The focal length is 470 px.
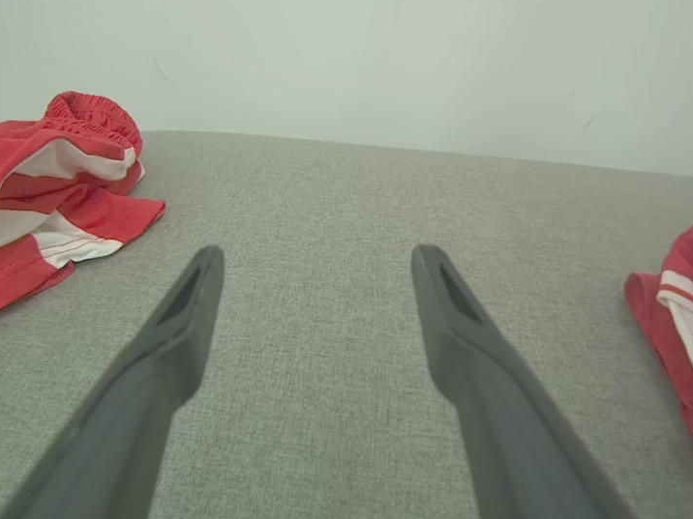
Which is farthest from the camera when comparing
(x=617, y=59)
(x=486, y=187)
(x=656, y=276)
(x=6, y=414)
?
(x=617, y=59)

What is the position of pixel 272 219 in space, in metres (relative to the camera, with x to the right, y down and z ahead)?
(-0.052, -0.028, 0.324)

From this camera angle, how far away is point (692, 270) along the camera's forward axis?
244 millimetres

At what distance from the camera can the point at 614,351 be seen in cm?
24.6

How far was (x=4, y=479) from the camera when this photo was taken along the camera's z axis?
176mm

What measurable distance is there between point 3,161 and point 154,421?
0.722 feet

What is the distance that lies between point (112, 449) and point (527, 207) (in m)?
0.351

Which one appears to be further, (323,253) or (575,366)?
(323,253)

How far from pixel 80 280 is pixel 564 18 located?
583 mm

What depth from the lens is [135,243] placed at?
0.967 ft

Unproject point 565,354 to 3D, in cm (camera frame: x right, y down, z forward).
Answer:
(11.0, 4.8, 24.3)

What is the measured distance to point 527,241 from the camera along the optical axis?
0.320 metres

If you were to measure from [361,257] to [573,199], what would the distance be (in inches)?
7.81

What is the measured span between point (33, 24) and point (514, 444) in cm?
75.3

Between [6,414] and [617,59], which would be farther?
[617,59]

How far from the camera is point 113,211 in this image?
0.976 feet

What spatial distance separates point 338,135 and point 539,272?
40.8cm

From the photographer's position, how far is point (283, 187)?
0.365 meters

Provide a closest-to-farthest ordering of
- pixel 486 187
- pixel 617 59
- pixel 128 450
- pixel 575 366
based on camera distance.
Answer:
pixel 128 450
pixel 575 366
pixel 486 187
pixel 617 59

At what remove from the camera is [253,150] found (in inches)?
17.22

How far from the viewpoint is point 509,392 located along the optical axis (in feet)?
0.231

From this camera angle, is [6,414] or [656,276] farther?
[656,276]

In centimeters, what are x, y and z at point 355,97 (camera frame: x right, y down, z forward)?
(1.2, -21.4, 60.7)
